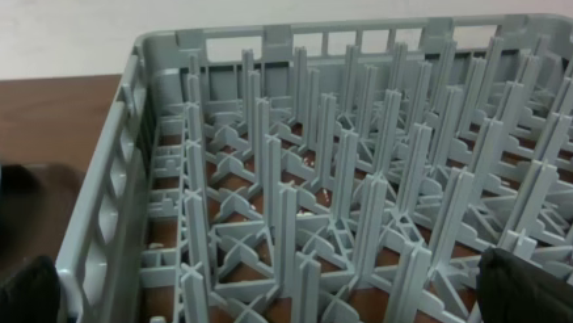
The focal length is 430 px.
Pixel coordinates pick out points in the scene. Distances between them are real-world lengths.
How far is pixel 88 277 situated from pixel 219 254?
0.361ft

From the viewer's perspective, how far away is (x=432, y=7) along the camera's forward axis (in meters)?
0.581

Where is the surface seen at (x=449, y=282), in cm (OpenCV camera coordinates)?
(10.3, 7.7, 28.4)

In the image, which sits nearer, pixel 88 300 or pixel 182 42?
pixel 88 300

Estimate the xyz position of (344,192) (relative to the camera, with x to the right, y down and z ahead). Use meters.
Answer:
(0.042, 0.022, 0.321)

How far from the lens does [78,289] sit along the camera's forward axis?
181mm

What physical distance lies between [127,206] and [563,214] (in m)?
0.325

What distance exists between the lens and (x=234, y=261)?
294 mm

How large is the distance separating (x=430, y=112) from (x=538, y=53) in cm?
13.8

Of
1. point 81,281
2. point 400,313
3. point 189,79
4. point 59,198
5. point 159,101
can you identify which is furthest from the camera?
point 159,101

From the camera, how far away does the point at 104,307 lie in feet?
0.692

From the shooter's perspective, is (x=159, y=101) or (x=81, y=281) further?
(x=159, y=101)

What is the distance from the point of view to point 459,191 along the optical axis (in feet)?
0.864

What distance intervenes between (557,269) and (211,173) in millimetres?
269

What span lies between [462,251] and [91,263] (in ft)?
0.819

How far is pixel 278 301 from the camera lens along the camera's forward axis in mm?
279

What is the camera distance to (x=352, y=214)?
0.334 metres

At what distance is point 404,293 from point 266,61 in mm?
298

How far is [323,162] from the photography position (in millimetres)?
366

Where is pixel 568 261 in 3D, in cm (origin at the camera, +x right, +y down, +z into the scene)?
(19.3, 6.8, 30.8)

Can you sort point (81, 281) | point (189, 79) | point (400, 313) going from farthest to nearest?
point (189, 79) > point (400, 313) > point (81, 281)

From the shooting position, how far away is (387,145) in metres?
0.377

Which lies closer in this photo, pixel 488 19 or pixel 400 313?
pixel 400 313
